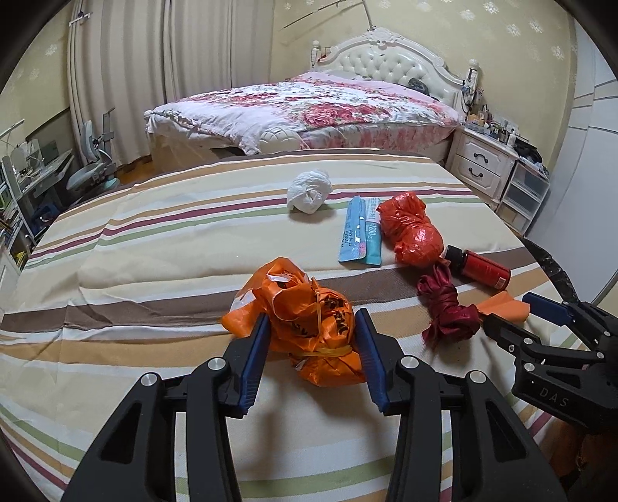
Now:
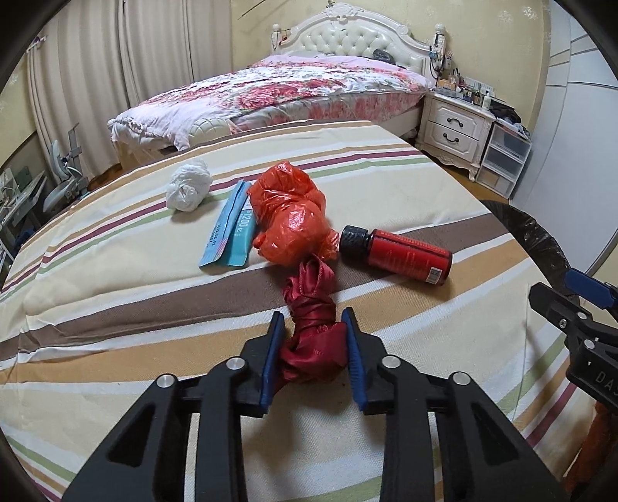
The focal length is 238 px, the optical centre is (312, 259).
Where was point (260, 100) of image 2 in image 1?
[321, 119]
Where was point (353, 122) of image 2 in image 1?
[417, 158]
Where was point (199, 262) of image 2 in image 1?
[337, 257]
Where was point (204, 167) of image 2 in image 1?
[327, 178]
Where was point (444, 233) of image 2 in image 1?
[500, 258]
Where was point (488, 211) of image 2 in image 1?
[523, 245]
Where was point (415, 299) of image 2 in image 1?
[488, 298]
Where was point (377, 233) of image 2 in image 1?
[469, 252]
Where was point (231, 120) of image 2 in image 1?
[298, 133]
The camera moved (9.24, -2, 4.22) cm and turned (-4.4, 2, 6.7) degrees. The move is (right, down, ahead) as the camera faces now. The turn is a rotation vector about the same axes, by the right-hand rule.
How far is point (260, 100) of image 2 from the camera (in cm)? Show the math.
Match in image 1: (321, 119)
Lens distortion: too large to triangulate
Estimated depth ≈ 49.9 cm
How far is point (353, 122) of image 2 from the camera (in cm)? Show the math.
Match in image 1: (417, 158)
Lens distortion: too large to triangulate
Estimated depth ≈ 32.5 cm
